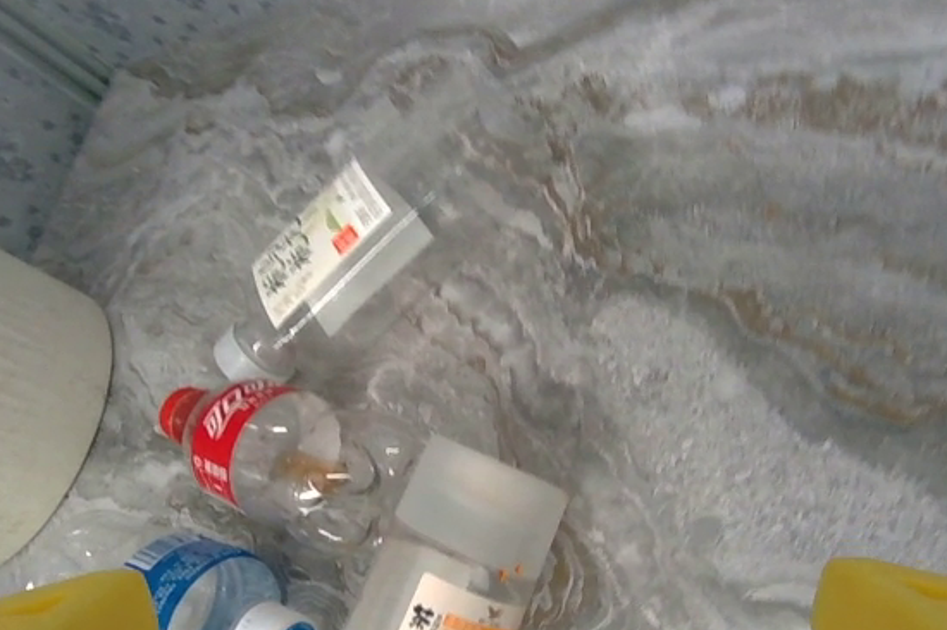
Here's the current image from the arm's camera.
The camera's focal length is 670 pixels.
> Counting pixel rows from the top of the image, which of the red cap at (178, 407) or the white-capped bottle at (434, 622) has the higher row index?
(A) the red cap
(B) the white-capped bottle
B
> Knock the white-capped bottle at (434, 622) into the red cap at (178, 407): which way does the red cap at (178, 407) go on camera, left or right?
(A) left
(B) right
A
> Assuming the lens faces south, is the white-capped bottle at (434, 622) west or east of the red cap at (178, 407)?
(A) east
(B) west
B
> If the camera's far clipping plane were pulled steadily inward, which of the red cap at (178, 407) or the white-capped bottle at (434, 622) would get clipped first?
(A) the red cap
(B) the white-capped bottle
A
